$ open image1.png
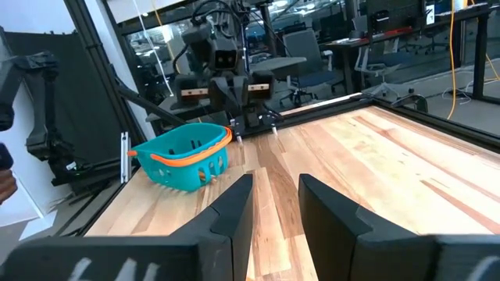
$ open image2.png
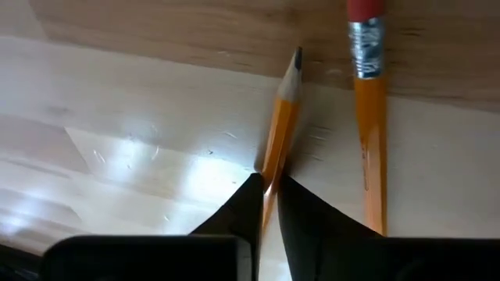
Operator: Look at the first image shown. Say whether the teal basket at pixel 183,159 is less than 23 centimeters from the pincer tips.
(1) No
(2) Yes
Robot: (1) No
